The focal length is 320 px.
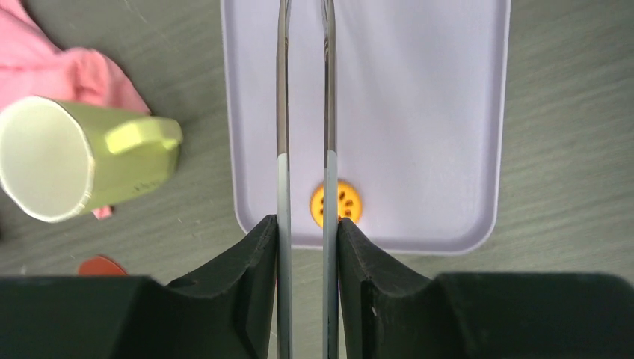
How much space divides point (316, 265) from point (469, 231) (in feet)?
0.453

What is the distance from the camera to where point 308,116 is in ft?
0.923

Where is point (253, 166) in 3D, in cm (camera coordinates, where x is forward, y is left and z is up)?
(29.9, 5.5, 1.6)

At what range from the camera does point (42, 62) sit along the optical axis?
304 mm

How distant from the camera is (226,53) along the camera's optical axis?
279mm

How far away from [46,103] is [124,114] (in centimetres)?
5.2

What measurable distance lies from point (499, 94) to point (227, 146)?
0.233 m

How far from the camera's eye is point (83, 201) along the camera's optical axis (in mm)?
210

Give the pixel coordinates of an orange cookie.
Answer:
(340, 203)

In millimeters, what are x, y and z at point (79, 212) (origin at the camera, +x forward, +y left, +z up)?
(215, 157, -19)

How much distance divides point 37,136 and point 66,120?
36mm

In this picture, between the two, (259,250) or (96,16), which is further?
(96,16)

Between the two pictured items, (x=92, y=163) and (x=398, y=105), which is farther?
(x=398, y=105)

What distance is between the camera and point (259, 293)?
8.3 cm

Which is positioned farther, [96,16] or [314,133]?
[96,16]

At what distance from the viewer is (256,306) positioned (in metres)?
0.077

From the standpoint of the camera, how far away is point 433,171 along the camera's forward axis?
0.876 ft

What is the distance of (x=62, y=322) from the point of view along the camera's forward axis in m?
0.031
